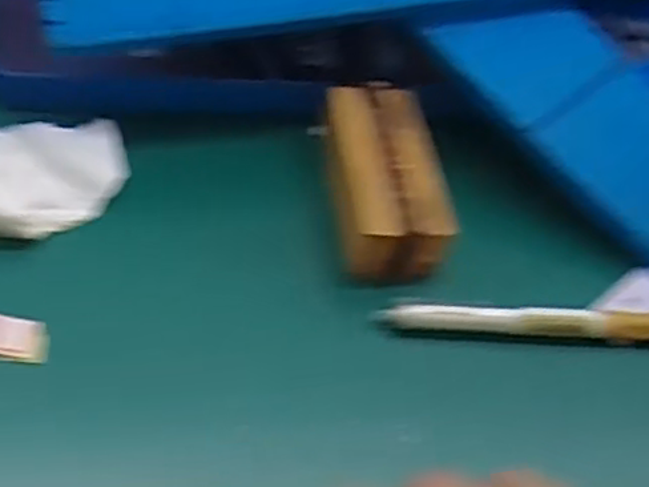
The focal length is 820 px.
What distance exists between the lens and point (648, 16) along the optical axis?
512mm

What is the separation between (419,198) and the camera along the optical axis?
0.367m

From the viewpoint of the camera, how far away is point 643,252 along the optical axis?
40.8 centimetres

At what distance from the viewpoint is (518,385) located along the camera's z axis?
1.284 ft

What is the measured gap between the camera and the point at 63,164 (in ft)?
1.190

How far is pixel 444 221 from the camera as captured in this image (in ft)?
1.191

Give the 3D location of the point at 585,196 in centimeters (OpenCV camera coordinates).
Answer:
(11.1, -2.0, 40.3)

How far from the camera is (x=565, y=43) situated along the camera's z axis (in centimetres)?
41.6

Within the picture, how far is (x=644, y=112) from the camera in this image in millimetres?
428

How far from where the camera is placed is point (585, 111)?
41.3 cm

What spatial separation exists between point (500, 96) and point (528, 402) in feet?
0.460

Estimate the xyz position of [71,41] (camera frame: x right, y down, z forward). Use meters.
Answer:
(-0.110, -0.087, 0.342)

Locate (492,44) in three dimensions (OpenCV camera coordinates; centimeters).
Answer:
(7.2, -9.1, 41.1)
